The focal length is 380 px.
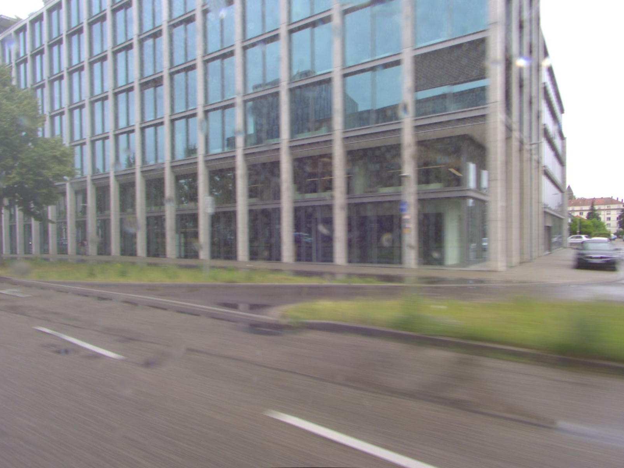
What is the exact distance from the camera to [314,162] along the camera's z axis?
88.7 ft

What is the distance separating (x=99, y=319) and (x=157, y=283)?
6120 mm

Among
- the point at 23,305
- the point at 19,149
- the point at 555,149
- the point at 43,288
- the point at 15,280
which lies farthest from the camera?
the point at 555,149

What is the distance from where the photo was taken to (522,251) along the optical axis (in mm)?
23890

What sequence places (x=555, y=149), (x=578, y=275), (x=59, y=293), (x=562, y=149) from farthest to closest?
1. (x=562, y=149)
2. (x=555, y=149)
3. (x=578, y=275)
4. (x=59, y=293)

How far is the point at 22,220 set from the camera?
143 ft

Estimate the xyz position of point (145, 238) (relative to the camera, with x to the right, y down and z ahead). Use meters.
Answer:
(-13.97, 0.34, 32.05)

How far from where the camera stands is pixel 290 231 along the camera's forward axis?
2402 centimetres

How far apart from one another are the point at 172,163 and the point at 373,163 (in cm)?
1620

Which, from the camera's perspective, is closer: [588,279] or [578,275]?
[588,279]

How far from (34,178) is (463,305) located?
21470 millimetres

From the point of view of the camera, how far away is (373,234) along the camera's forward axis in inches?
904

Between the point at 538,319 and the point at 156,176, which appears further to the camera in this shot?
the point at 156,176

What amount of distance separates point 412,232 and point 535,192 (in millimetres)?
13043

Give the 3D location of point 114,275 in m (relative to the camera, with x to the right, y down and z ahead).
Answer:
(-7.83, 1.58, 15.17)

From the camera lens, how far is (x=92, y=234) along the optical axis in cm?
3576

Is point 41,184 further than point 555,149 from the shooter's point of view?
No

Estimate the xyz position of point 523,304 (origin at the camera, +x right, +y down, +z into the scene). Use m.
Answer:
(4.14, 1.32, 7.47)

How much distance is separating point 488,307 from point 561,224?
51429mm

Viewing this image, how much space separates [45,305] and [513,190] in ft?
69.5

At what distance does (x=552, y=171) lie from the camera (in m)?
39.8

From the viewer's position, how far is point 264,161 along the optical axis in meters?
26.6

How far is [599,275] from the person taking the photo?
1679 centimetres
